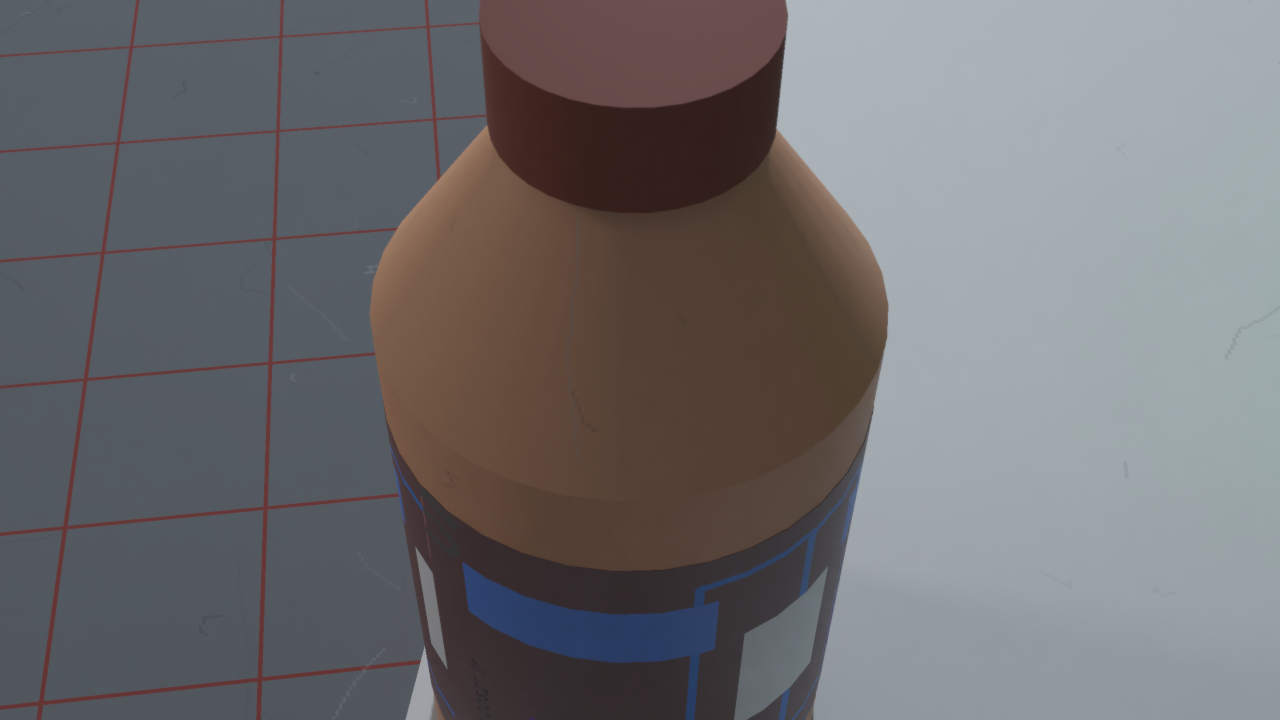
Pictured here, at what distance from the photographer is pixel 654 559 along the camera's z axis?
167 mm

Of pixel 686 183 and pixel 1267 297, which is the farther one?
pixel 1267 297

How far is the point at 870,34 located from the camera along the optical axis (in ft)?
1.185

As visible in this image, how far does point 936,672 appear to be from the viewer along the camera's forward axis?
24.8 cm

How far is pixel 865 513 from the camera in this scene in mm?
269

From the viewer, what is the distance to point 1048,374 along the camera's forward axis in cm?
29.1

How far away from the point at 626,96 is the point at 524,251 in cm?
2.2

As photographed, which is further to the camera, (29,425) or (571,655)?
(29,425)

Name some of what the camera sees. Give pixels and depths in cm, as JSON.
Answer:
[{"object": "bottle", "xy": [628, 375], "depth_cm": 15.6}]

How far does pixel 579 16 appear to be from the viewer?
5.84 inches

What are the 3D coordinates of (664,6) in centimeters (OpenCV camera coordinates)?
(0.2, -3.4, 15.0)

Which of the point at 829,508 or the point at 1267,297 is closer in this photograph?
the point at 829,508

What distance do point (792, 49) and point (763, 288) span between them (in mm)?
210

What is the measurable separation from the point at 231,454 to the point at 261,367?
0.021m

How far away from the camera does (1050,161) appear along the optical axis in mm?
332

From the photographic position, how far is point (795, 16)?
0.365 metres

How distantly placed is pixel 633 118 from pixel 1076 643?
0.150m

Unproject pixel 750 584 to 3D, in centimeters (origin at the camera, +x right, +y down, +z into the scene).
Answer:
(1.3, 2.6, 17.7)
